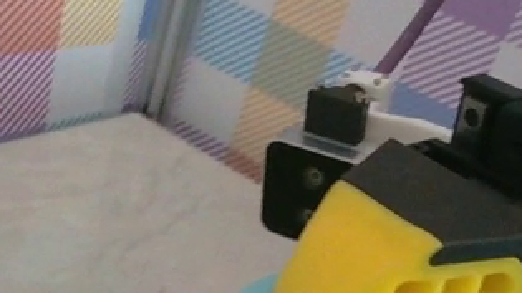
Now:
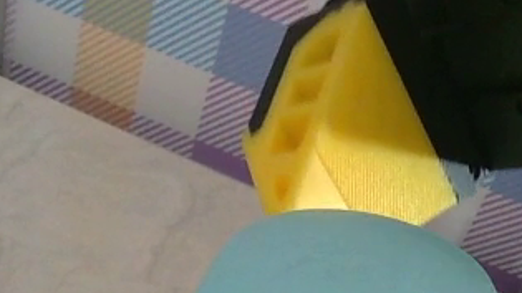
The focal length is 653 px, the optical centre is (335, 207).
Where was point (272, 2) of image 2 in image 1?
[442, 84]
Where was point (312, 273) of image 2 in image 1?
moved
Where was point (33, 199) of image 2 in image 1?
[195, 255]
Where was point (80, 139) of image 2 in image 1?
[238, 200]
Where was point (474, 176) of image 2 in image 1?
moved
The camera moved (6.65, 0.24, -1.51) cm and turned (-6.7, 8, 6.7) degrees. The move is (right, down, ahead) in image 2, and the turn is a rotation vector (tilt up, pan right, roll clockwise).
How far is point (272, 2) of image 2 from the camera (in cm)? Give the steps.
Match in image 1: (442, 84)
Lens distortion: small
Without the rotation = (442, 84) rotated by (6.7, -8, -6.7) degrees = (332, -2)
Disparity in x = 332 - 272 = 60 px
Pixels from centre = 332 - 335 = -3 px
Depth = (focal length · move right - pixels from centre · move ahead) / disparity = (653 · 6.65 - (-3) · (-1.51)) / 60 = (4342.45 - 4.53) / 60 = 4337.92 / 60 = 72.3 cm
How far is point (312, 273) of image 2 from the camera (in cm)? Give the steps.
Match in image 1: it moved, so can't triangulate
Estimated depth ≈ 8.0 cm
